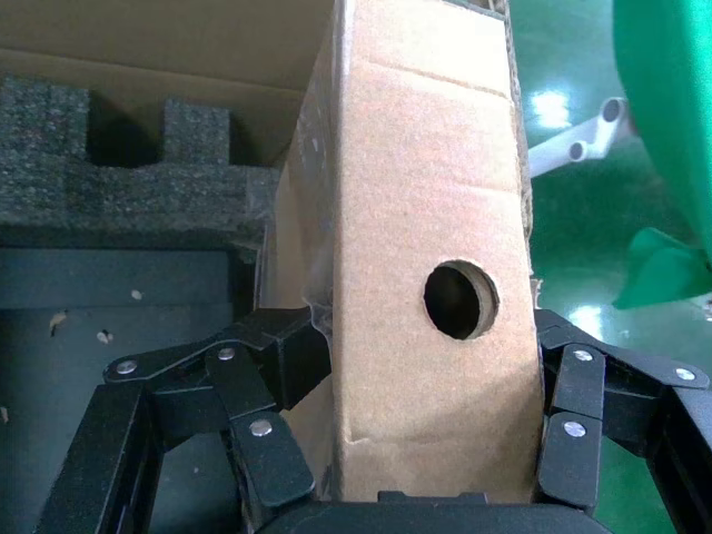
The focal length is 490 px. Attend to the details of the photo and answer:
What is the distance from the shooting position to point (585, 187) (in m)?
0.95

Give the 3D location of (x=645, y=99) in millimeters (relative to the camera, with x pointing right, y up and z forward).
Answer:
(349, 202, 566)

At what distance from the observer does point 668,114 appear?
541mm

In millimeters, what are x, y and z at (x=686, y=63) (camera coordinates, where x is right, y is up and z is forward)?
(364, 223, 513)

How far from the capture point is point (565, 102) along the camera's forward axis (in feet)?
2.97

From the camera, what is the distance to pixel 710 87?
1.661 ft

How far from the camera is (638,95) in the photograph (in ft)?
1.89

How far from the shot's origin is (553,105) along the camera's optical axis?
35.38 inches

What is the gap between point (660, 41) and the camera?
53.5cm

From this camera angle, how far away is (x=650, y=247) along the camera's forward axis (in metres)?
0.58

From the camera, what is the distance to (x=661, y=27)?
53.0cm
